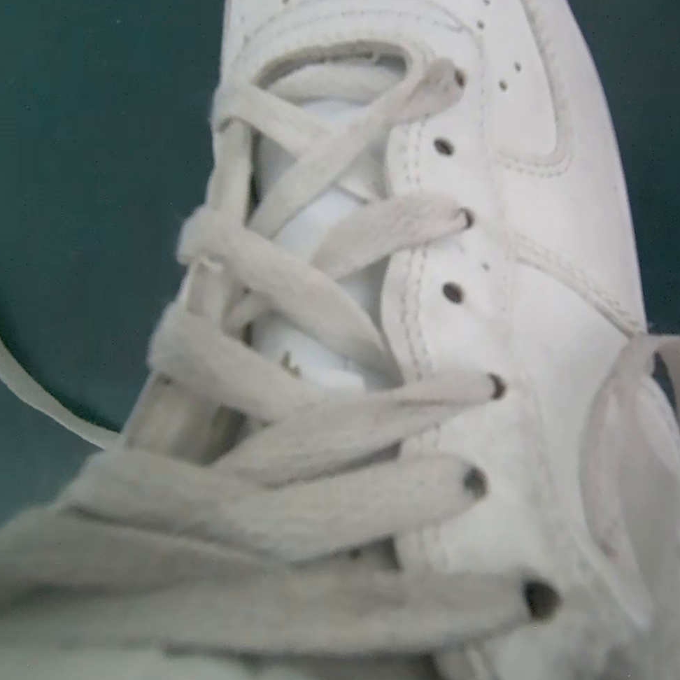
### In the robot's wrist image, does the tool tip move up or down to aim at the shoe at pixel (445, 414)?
up

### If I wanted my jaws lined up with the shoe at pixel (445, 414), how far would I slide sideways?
0.1 cm right

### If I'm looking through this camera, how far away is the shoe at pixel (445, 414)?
6.6 cm

